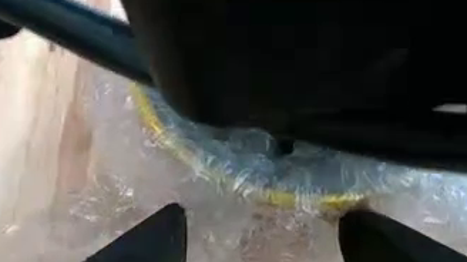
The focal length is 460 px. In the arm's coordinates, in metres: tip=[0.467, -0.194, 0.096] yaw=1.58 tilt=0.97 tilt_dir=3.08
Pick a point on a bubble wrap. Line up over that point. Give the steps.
Bubble wrap: at (262, 200)
Spot straight below the gripper: (271, 236)
Gap right in the picture ≈ -0.004 m
Gap up in the picture ≈ 0.006 m
Picture right, in the arm's axes = (cos(yaw), sin(yaw)) = (cos(1.58), sin(1.58)) = (-0.009, 1.000)
Picture up, in the arm's axes = (-sin(yaw), cos(yaw)) = (-1.000, -0.009)
Move = gap right * picture right + gap up * picture up = -0.004 * (-0.009, 1.000) + 0.006 * (-1.000, -0.009) = (-0.006, -0.004) m
Goal = tip + move = (0.467, -0.194) + (-0.006, -0.004) = (0.461, -0.198) m
Length of the move = sqrt((-0.006)^2 + (-0.004)^2) = 0.007 m
Lined up before moving (within 0.02 m)? 0.007 < 0.02, so yes
